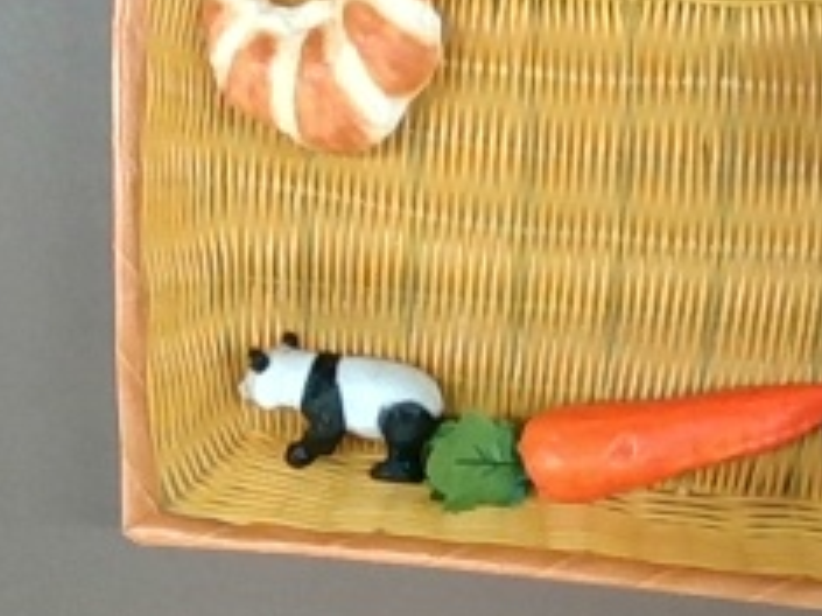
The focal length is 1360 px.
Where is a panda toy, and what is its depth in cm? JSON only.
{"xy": [383, 400], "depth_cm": 58.9}
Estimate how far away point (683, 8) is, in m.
0.584
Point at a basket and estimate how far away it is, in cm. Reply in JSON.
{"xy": [617, 208], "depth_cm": 59.8}
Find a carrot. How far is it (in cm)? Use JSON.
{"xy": [610, 449], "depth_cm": 57.9}
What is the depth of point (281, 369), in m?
0.597
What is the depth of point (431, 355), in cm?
61.5
